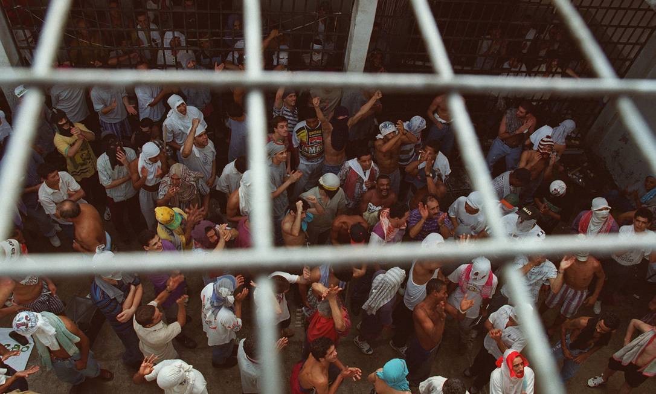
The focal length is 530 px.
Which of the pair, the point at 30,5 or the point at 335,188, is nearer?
the point at 335,188

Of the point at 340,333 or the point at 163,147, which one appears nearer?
the point at 340,333

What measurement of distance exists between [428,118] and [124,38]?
4349 millimetres

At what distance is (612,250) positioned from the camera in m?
1.49

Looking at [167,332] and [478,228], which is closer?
[167,332]

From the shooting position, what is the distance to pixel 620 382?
5301mm

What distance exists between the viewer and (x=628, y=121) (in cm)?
182

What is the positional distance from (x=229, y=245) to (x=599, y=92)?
14.4 feet

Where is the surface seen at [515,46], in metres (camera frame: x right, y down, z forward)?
(2.79, -2.24, 7.95)

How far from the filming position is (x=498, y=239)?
5.00 ft

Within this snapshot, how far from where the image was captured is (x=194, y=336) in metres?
5.36

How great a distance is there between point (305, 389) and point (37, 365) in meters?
2.33

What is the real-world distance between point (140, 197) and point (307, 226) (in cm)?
174

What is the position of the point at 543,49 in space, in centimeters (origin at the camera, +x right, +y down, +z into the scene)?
(305, -208, 755)

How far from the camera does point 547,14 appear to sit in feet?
26.1

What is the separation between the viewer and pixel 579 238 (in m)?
1.62

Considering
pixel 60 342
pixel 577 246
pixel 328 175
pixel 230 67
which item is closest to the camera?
pixel 577 246

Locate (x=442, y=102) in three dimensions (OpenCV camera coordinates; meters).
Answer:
(1.43, -1.18, 6.67)

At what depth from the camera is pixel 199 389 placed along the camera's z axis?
4.06m

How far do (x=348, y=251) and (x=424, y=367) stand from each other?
3970 millimetres

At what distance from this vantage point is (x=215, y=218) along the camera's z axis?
18.7 feet

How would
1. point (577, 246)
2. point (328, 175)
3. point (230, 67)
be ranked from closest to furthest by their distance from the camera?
point (577, 246) < point (328, 175) < point (230, 67)

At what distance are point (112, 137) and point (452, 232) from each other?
362 centimetres
